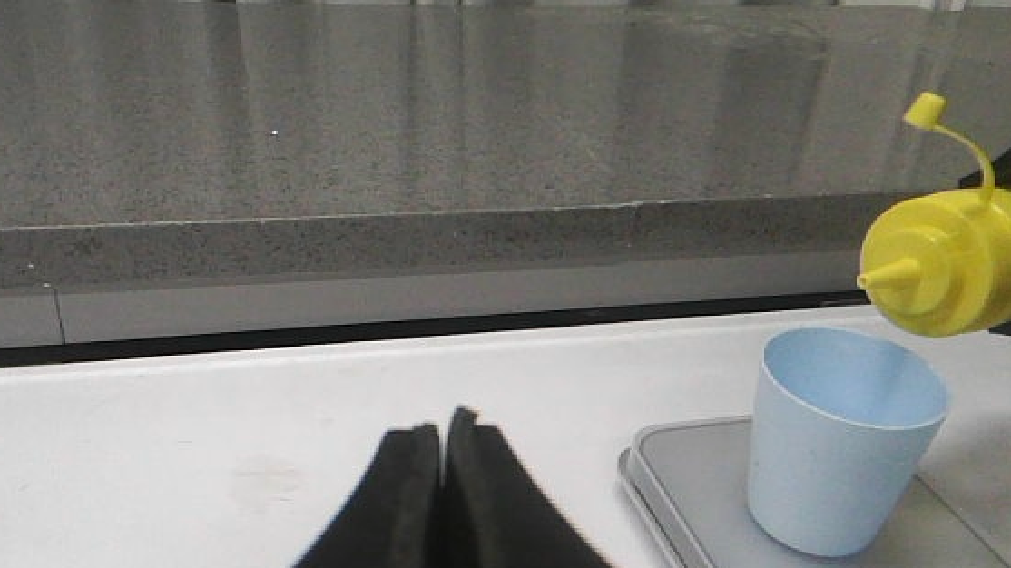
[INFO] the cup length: 100 mm.
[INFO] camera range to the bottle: 364 mm.
